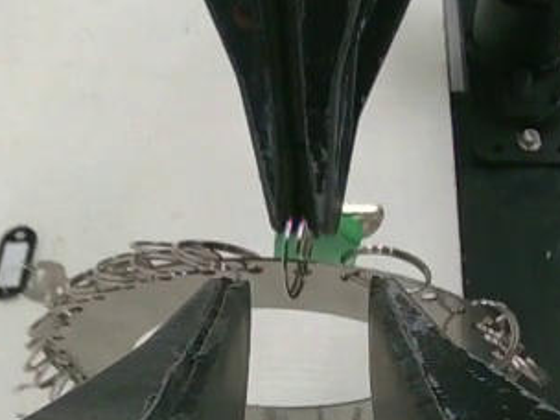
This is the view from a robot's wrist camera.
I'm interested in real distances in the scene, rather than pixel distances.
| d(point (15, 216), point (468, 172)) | 27.4 cm |
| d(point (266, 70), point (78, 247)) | 34.2 cm |
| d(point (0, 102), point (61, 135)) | 5.4 cm |
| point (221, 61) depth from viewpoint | 54.6 cm |
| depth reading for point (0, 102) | 53.5 cm |
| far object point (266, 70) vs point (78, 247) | Point (78, 247) |
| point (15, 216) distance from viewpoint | 48.2 cm |
